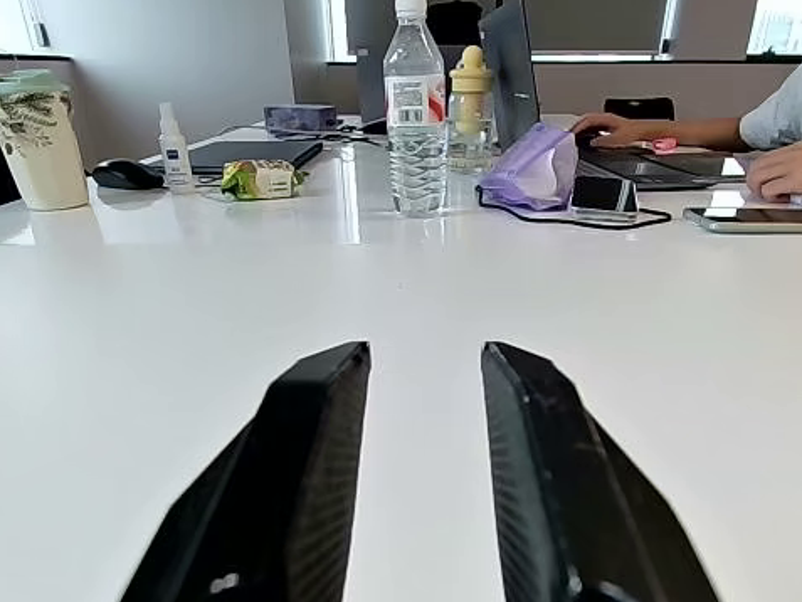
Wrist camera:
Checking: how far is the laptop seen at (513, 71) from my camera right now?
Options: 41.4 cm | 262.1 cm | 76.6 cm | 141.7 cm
76.6 cm
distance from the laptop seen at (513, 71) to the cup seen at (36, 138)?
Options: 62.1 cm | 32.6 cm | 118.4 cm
62.1 cm
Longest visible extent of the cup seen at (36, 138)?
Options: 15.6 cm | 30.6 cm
15.6 cm
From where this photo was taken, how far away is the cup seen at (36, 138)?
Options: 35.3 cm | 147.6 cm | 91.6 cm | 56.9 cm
56.9 cm
